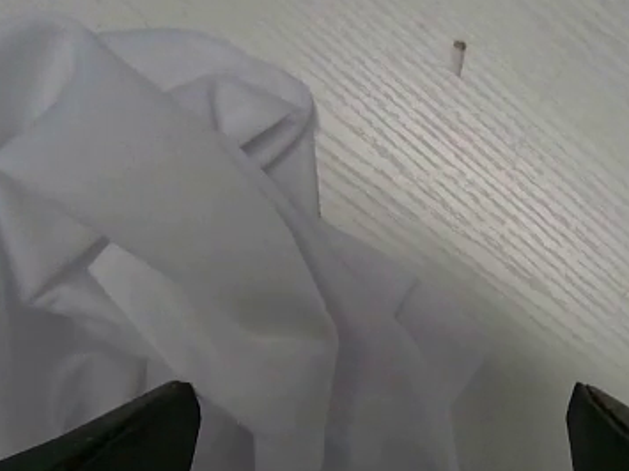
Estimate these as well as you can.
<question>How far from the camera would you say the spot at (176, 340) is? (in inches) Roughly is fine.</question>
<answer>7 in</answer>
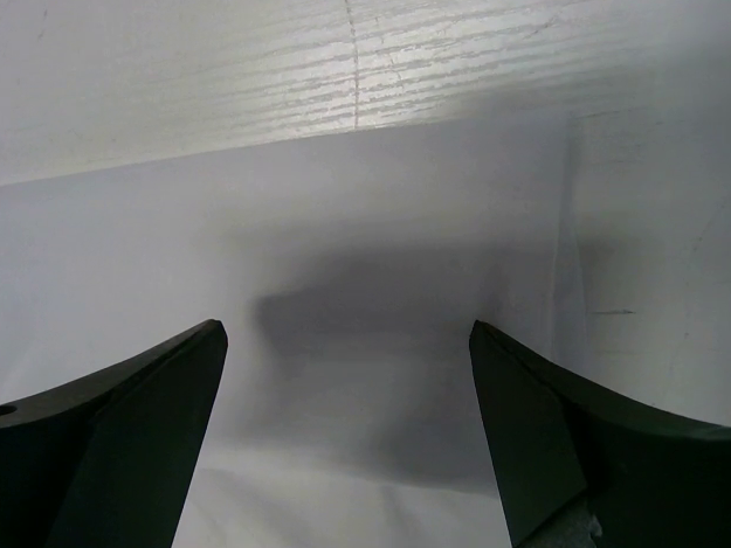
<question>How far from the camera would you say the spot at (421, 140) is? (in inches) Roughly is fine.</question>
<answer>6 in</answer>
